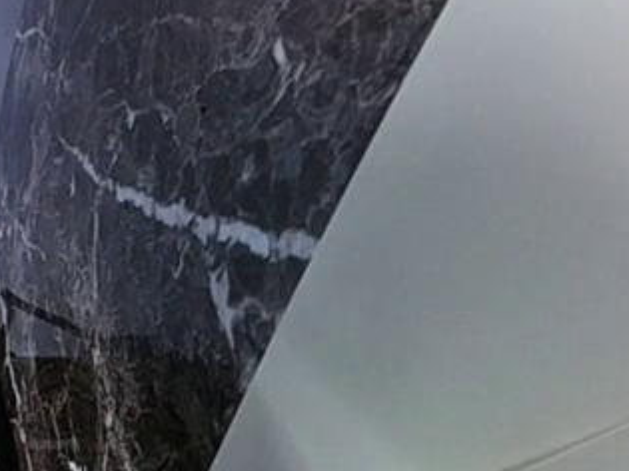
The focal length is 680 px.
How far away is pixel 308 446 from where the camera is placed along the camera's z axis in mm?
120

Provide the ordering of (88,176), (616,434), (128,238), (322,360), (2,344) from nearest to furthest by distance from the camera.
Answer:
(616,434)
(322,360)
(128,238)
(88,176)
(2,344)

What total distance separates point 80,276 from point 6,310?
0.176 m

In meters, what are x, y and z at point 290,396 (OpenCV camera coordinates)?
(-0.005, 0.030, 0.125)

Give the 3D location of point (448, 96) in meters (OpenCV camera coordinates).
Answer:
(0.019, -0.021, 0.099)

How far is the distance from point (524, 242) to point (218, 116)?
9.9 centimetres

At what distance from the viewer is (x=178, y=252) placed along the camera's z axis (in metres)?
0.176

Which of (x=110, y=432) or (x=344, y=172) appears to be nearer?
(x=344, y=172)

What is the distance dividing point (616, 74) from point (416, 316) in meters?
0.045

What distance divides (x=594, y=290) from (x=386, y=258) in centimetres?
3.7

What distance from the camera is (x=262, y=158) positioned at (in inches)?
5.70

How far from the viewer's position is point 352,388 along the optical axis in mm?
110

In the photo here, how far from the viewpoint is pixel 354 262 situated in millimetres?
111

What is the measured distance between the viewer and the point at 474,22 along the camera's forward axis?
0.318ft

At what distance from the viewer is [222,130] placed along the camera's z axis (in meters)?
0.162

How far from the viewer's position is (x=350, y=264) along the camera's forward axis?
0.367 feet

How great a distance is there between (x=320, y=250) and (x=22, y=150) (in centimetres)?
34.0

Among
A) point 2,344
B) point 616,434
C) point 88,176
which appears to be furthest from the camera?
point 2,344

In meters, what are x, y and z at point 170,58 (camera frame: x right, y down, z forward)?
(-0.043, -0.053, 0.199)

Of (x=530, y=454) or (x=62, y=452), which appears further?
(x=62, y=452)

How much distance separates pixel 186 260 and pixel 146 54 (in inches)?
3.31

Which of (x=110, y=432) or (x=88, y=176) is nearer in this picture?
(x=110, y=432)

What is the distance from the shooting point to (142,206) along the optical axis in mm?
203
